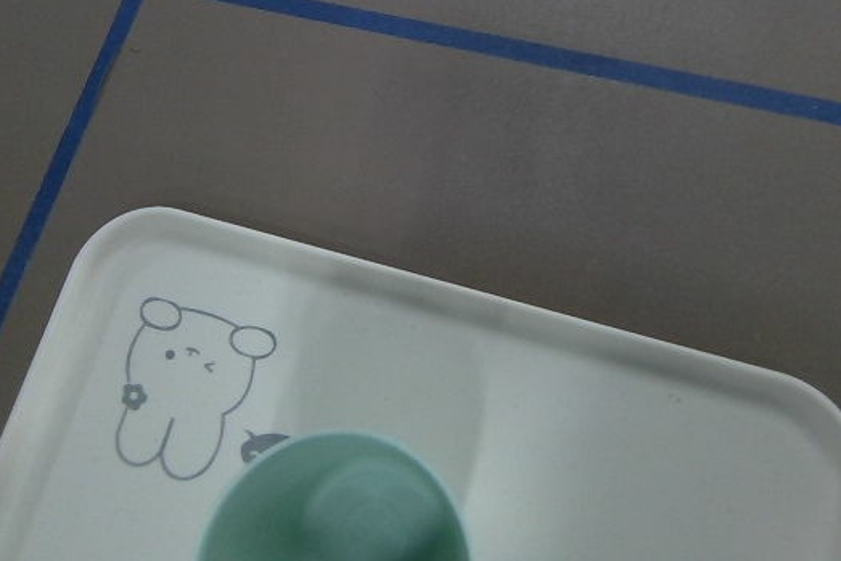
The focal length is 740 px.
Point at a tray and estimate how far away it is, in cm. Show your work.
Position in the image: (607, 402)
Endpoints: (23, 385), (806, 385)
Size in the image = 806 - 23 = 783 px
Real size ≈ 32.8 cm
Depth = focal length · real size / size in the image = 740 · 32.8 / 783 = 31.0 cm
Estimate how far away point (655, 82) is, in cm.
34.6
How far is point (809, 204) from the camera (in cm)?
33.6
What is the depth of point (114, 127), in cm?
33.6
